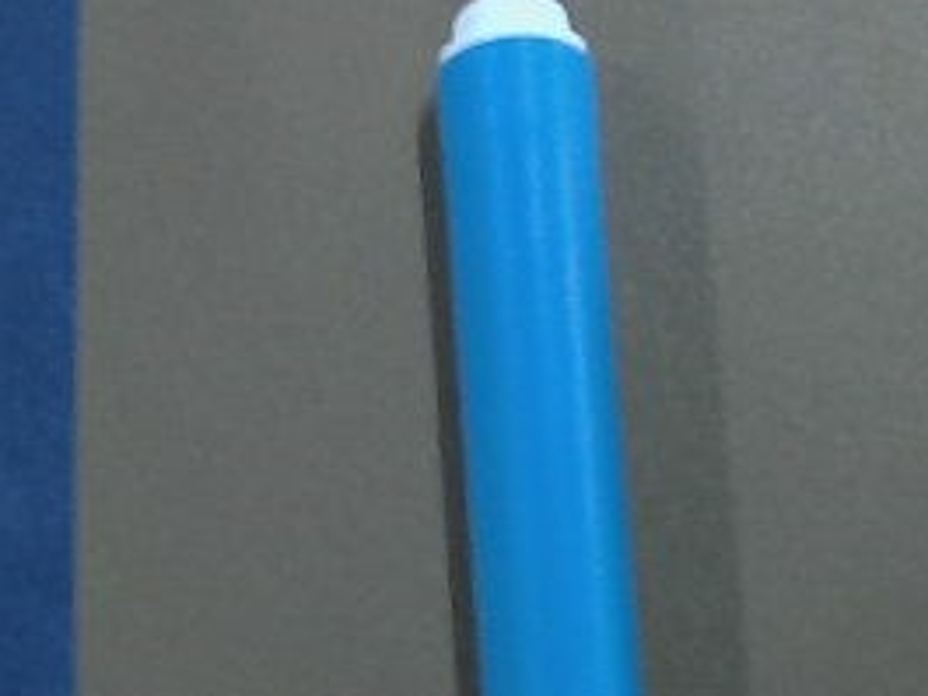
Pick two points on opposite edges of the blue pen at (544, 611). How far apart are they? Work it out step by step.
True size ≈ 1.5 cm
Edge pixels: (478, 616), (631, 605)
Size in pixels = √((631 - 478)² + (616 - 605)²) = 153 px
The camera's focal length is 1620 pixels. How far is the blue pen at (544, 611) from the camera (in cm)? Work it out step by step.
Distance from the camera = focal length × true size / size in pixels = 1620 × 1.5 / 153 = 15.9 cm
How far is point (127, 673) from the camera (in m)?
0.16
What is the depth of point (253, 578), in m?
0.17
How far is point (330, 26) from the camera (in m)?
0.17
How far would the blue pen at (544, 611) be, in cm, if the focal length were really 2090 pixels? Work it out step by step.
Distance from the camera = focal length × true size / size in pixels = 2090 × 1.5 / 153 = 20.5 cm
